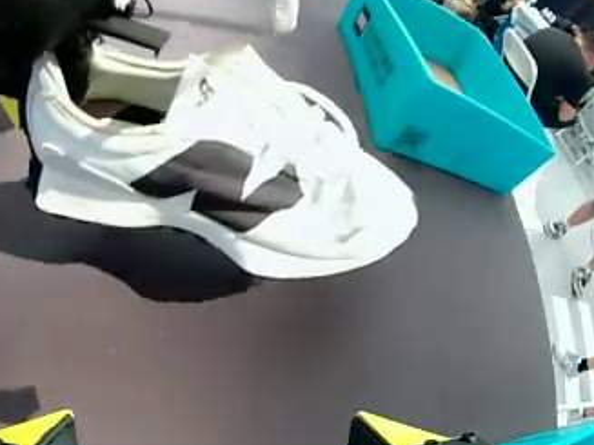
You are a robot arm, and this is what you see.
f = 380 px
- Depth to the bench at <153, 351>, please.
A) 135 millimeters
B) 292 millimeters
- B)
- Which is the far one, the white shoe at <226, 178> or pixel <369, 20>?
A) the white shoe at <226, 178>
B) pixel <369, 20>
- B)
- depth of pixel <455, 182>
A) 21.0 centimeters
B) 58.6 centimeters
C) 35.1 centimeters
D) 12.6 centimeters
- B)
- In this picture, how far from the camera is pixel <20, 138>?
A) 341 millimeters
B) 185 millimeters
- A)
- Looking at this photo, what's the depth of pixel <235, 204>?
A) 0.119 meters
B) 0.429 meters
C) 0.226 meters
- C)
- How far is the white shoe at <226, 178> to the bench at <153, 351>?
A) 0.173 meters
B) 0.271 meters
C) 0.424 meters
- A)
